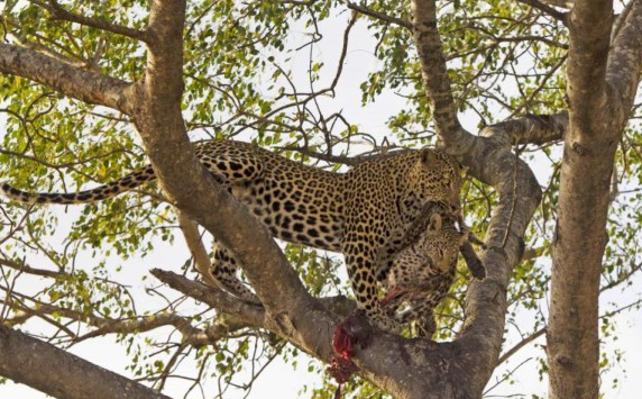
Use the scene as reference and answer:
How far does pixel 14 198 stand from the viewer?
14.7 metres

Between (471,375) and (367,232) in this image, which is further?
(367,232)

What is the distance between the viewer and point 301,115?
1742 cm

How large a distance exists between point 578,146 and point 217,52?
9.47 m

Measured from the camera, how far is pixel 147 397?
12.2m

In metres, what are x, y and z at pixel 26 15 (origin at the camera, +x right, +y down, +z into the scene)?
(-2.05, -1.28, 17.17)

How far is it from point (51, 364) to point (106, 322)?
20.5ft

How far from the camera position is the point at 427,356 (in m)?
12.8

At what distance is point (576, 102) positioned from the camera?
10.9m

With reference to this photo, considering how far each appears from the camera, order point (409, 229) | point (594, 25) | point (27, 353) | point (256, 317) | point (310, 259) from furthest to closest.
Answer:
point (310, 259) → point (409, 229) → point (256, 317) → point (27, 353) → point (594, 25)

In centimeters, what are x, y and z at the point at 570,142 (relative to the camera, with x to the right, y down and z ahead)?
(114, -26, 1125)

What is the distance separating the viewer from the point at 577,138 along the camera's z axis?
36.6 feet

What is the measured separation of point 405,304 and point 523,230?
112cm

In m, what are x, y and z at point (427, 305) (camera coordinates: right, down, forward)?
(0.69, 0.69, 16.06)

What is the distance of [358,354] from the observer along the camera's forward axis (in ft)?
43.1

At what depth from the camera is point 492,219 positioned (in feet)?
53.0

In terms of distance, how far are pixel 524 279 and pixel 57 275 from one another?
482 cm

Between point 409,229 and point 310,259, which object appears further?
point 310,259

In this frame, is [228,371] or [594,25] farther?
[228,371]

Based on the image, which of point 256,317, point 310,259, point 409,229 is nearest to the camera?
point 256,317

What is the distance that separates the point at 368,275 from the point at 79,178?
5.10m

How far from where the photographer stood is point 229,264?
17.0 m

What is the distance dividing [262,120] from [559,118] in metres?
3.01
